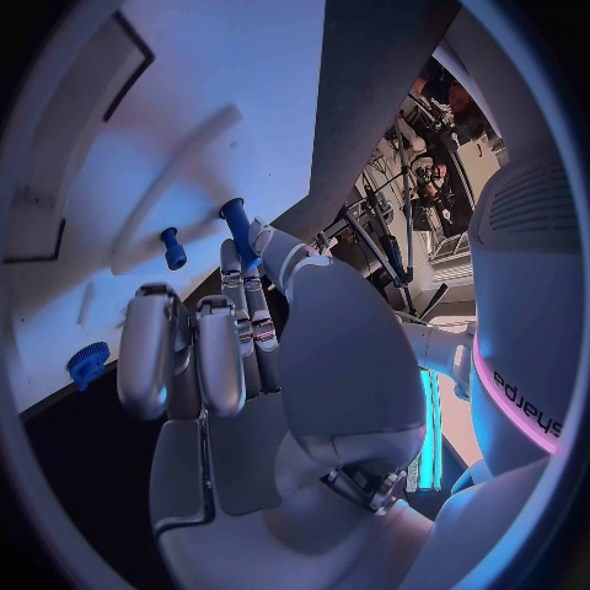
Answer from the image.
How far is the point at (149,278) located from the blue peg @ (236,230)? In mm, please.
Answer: 90
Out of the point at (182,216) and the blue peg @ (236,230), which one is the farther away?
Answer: blue peg @ (236,230)
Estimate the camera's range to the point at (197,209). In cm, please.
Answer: 9.8
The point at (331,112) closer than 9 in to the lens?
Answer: Yep
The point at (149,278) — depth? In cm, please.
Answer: 11.7
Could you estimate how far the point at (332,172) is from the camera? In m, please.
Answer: 0.209
